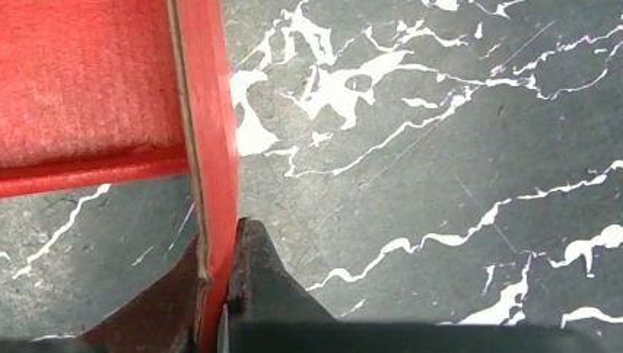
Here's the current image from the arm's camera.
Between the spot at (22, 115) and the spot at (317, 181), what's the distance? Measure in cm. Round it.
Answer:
10 cm
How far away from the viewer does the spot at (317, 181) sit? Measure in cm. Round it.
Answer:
22 cm
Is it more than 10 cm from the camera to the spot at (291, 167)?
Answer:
Yes
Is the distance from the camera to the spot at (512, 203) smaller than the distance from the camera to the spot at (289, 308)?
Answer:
No
